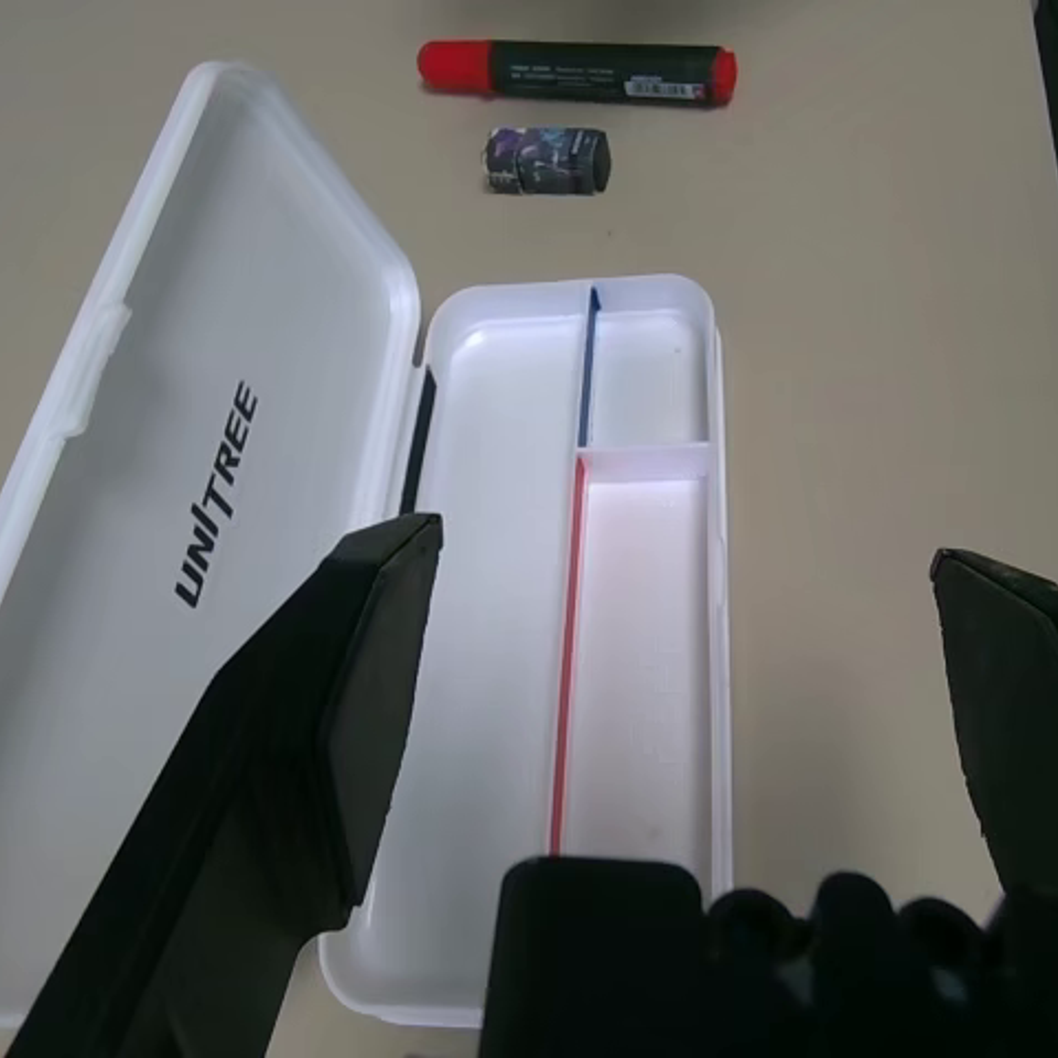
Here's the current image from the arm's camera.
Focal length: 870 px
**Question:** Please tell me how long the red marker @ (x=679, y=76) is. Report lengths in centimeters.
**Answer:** 12.1

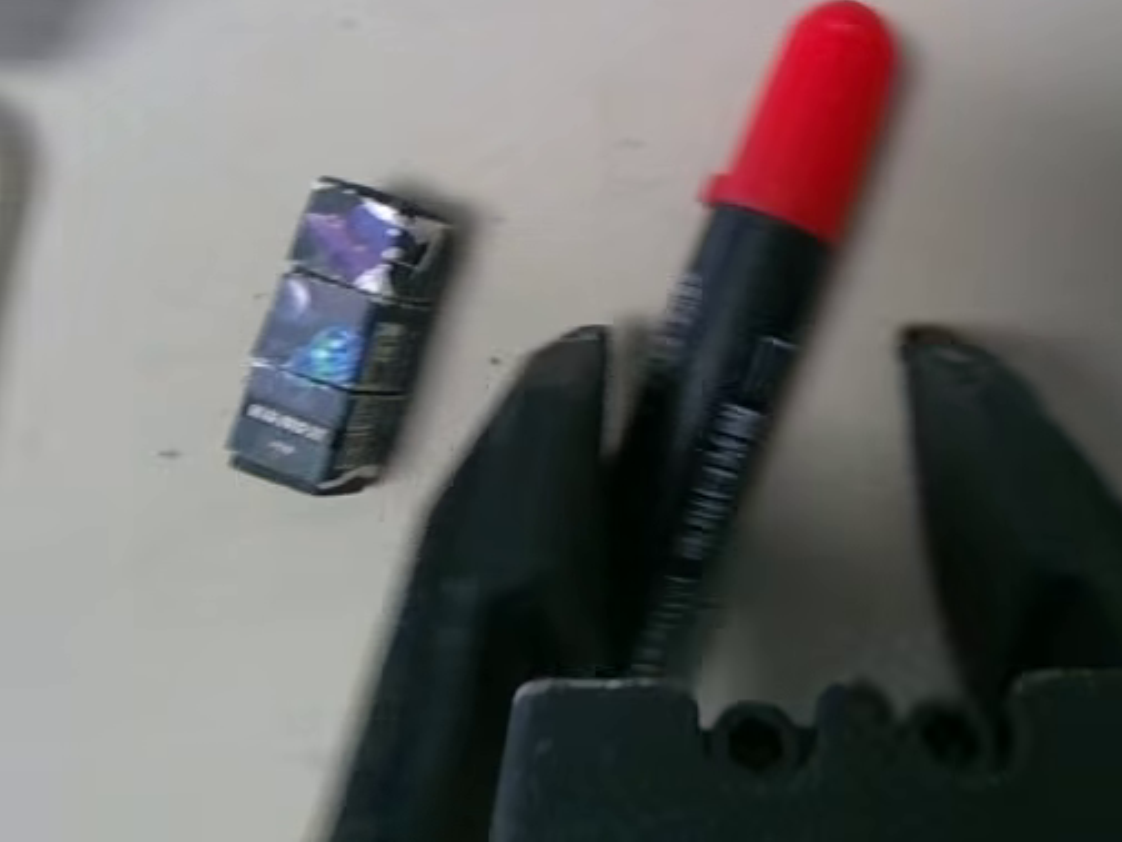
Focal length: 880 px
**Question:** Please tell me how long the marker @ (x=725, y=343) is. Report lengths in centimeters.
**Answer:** 9.3

